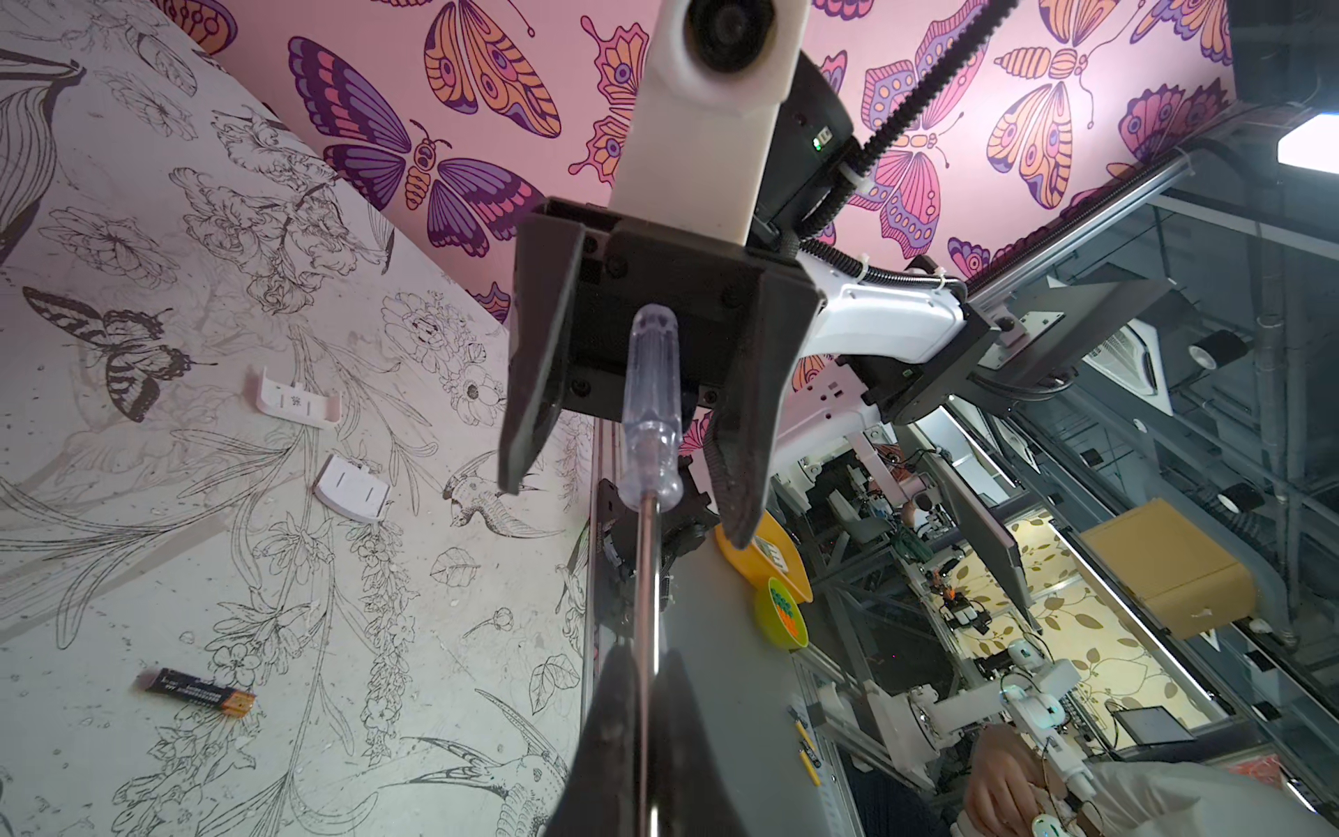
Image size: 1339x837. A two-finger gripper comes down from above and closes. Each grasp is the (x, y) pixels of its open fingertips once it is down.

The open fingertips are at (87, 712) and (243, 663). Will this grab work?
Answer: No

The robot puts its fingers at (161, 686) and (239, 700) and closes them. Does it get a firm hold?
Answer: No

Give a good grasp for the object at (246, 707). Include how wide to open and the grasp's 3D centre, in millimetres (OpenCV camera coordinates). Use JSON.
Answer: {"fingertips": [[178, 732], [223, 658]], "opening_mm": 34, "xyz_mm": [-223, 135, 238]}

